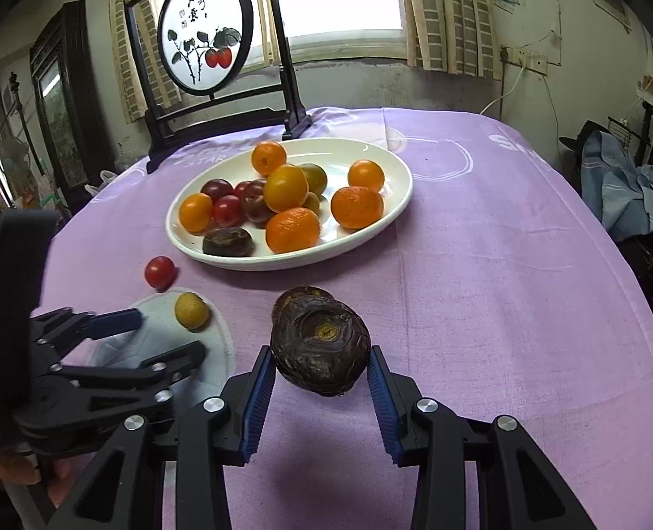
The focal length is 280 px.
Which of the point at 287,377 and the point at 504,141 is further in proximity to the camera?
the point at 504,141

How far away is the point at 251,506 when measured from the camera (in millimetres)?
95

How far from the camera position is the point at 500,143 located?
1.193ft

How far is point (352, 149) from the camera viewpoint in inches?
13.12

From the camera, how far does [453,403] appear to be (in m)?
0.12

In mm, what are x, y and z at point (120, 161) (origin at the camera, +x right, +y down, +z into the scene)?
(-1201, -636, 1204)

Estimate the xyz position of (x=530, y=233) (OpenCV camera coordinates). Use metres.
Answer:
(0.195, -0.034, 0.211)

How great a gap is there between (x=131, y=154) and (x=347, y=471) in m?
1.80

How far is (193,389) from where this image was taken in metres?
0.15

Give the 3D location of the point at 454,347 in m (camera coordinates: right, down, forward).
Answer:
(0.079, 0.049, 0.150)

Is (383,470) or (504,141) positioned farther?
(504,141)

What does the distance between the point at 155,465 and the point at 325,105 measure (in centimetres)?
119.1

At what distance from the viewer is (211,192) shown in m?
0.26

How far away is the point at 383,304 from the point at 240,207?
0.527 feet

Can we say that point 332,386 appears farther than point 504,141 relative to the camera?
No

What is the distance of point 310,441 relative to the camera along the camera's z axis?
12.2 cm

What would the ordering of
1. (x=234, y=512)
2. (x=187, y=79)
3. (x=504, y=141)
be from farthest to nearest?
1. (x=187, y=79)
2. (x=504, y=141)
3. (x=234, y=512)

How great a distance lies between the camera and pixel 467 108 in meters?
0.87

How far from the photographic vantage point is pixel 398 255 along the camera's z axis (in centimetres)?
21.7

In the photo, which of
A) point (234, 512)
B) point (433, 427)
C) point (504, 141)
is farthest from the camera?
point (504, 141)

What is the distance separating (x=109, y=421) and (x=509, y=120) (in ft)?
4.25

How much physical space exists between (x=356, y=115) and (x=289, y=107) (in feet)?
0.47

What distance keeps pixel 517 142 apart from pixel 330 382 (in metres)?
0.53
